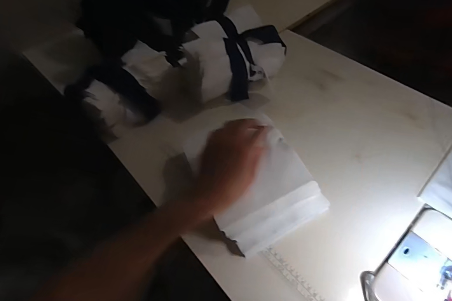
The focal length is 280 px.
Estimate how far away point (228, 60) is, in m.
0.53
